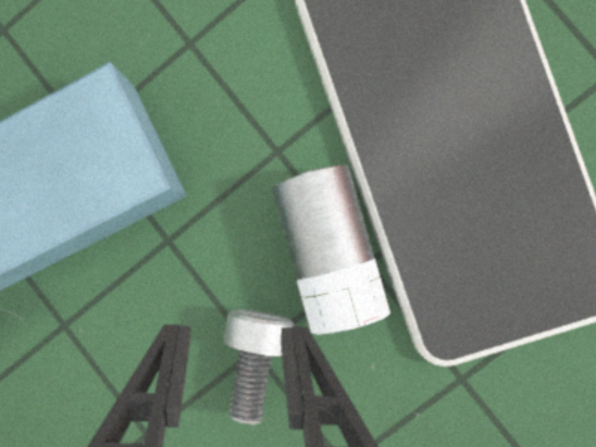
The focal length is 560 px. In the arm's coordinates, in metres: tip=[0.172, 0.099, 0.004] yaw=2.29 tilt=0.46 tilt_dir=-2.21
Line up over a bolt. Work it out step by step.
Bolt: pixel (253, 359)
Where the gripper would land: (257, 301)
Error right in the image: about 0.000 m
Error up in the image: about -0.018 m
Image right, in the arm's axes = (cos(yaw), sin(yaw)) = (cos(2.29), sin(2.29)) = (-0.659, 0.752)
Image up, in the arm's axes = (-sin(yaw), cos(yaw)) = (-0.752, -0.659)
Move = error right * image right + error up * image up = 0.000 * (-0.659, 0.752) + (-0.018) * (-0.752, -0.659) = (0.014, 0.012) m
Goal = tip + move = (0.172, 0.099) + (0.014, 0.012) = (0.186, 0.111) m
Distance to move = sqrt(0.014^2 + 0.012^2) = 0.018 m
Lined up already (within 0.02 m)? 0.018 < 0.02, so yes
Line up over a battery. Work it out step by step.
Battery: pixel (330, 250)
Where the gripper would land: (257, 301)
Error right in the image: about 0.024 m
Error up in the image: about 0.019 m
Image right, in the arm's axes = (cos(yaw), sin(yaw)) = (cos(2.29), sin(2.29)) = (-0.659, 0.752)
Image up, in the arm's axes = (-sin(yaw), cos(yaw)) = (-0.752, -0.659)
Move = error right * image right + error up * image up = 0.024 * (-0.659, 0.752) + 0.019 * (-0.752, -0.659) = (-0.030, 0.006) m
Goal = tip + move = (0.172, 0.099) + (-0.030, 0.006) = (0.142, 0.105) m
Distance to move = sqrt((-0.030)^2 + 0.006^2) = 0.031 m
Lined up already (within 0.02 m)? 0.031 >= 0.02, so no
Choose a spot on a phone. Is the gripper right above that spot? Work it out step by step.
Phone: pixel (459, 139)
Where the gripper would land: (257, 301)
Error right in the image: about 0.066 m
Error up in the image: about 0.055 m
Image right, in the arm's axes = (cos(yaw), sin(yaw)) = (cos(2.29), sin(2.29)) = (-0.659, 0.752)
Image up, in the arm's axes = (-sin(yaw), cos(yaw)) = (-0.752, -0.659)
Move = error right * image right + error up * image up = 0.066 * (-0.659, 0.752) + 0.055 * (-0.752, -0.659) = (-0.085, 0.013) m
Goal = tip + move = (0.172, 0.099) + (-0.085, 0.013) = (0.087, 0.112) m
Distance to move = sqrt((-0.085)^2 + 0.013^2) = 0.086 m
Lined up (within 0.02 m)? 0.086 >= 0.02, so no
